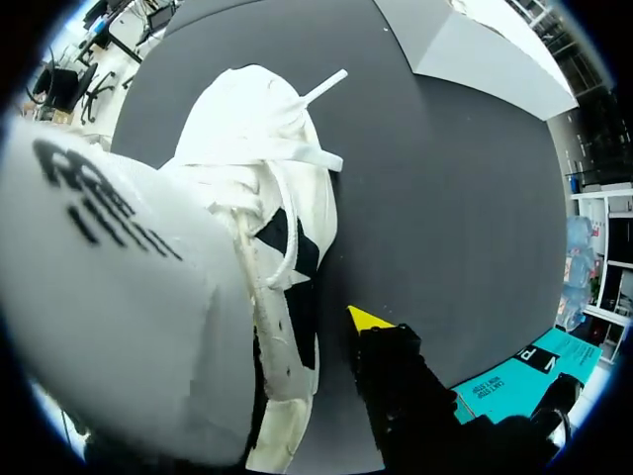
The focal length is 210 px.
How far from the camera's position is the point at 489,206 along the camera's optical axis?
6.22 inches

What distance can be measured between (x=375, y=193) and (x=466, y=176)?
9.8 centimetres

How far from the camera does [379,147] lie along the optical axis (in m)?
0.16

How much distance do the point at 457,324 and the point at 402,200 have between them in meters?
0.14

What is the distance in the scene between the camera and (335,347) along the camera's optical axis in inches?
6.43

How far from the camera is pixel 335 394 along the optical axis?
6.51 inches

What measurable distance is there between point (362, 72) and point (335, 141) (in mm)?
86

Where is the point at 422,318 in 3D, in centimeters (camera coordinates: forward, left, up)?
(16.2, -9.5, -7.7)

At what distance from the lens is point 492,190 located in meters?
0.16

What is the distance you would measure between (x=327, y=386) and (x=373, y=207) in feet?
0.57

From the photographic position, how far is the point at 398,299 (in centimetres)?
16.2

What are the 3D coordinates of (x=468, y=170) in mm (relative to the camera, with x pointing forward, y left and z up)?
(157, -144, 60)

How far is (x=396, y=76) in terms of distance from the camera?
0.16 meters

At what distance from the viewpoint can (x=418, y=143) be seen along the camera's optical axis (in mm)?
158

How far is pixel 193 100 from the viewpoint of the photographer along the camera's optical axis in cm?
15.9

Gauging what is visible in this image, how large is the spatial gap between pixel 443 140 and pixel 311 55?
0.16 metres

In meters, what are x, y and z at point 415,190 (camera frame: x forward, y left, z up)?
(0.159, -0.081, 0.036)

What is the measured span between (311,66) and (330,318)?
23.3 cm
